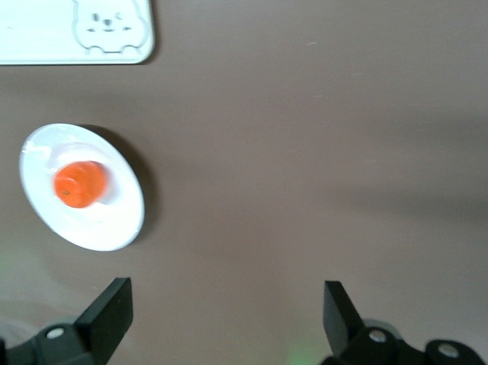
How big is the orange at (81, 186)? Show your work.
Physical size ≈ 6.7 cm
Edge pixels: (71, 164), (90, 203)
Apparent size = √((90 − 71)² + (203 − 164)²) = 43 px
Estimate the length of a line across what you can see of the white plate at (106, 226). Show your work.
Physical size ≈ 22.9 cm
Edge pixels: (32, 132), (130, 242)
Apparent size = √((130 − 32)² + (242 − 132)²) = 147 px
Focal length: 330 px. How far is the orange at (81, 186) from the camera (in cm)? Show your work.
Depth = focal length × physical size / apparent size = 330 × 6.7 / 43 = 51.4 cm
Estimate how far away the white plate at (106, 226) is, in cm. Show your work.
Depth = focal length × physical size / apparent size = 330 × 22.9 / 147 = 51.4 cm
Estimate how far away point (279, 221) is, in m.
0.491
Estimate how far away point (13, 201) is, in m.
0.626
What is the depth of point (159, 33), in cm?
43.3
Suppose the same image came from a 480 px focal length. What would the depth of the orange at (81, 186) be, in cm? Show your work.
Depth = focal length × physical size / apparent size = 480 × 6.7 / 43 = 74.8 cm
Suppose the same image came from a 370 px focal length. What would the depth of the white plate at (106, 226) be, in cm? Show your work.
Depth = focal length × physical size / apparent size = 370 × 22.9 / 147 = 57.6 cm
